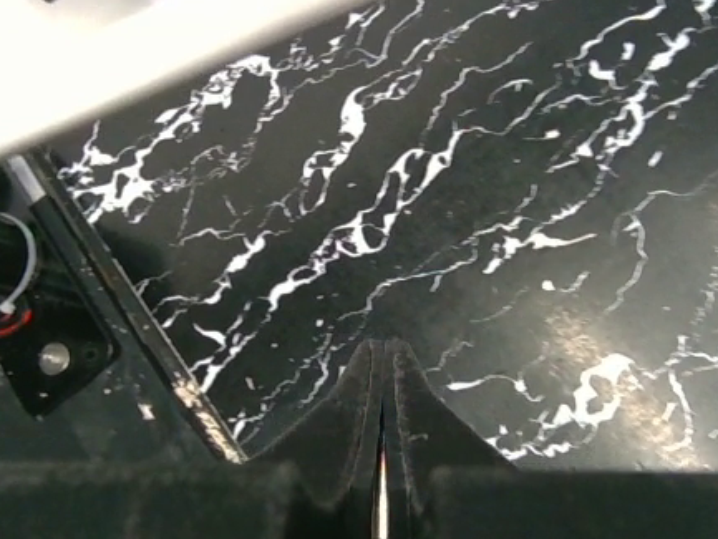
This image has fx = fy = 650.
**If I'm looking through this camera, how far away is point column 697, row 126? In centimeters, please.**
Approx. 36.0 centimeters

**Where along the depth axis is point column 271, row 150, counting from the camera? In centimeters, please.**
Approx. 41.7 centimeters

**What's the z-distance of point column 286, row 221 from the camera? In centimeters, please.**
Approx. 40.4 centimeters

